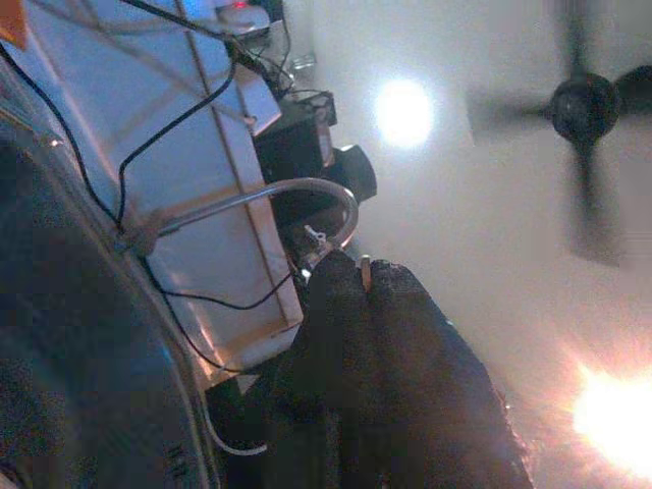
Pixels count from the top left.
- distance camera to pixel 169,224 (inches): 22.8
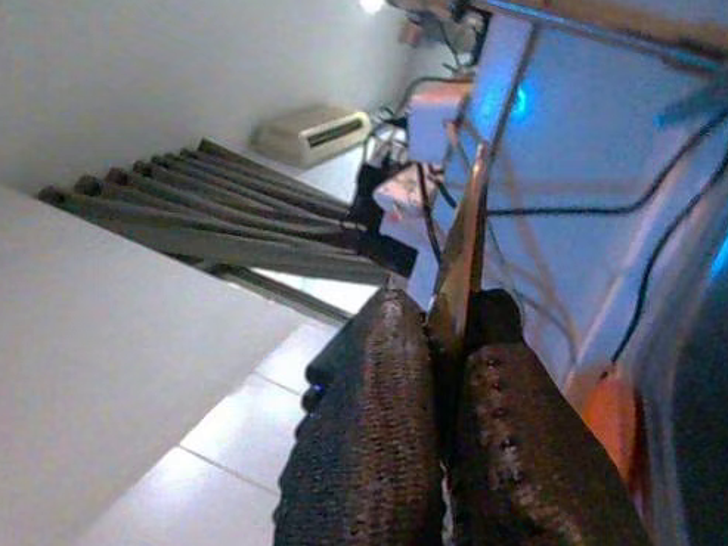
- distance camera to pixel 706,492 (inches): 14.2
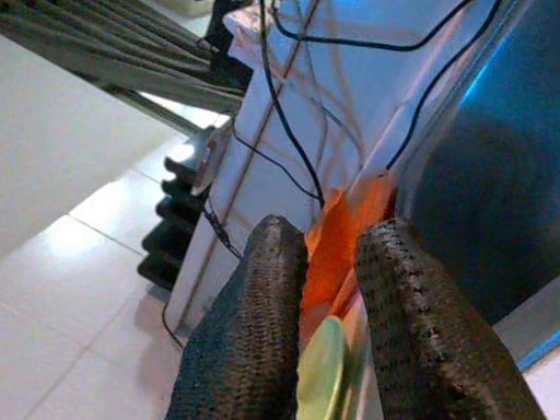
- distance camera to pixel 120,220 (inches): 45.3
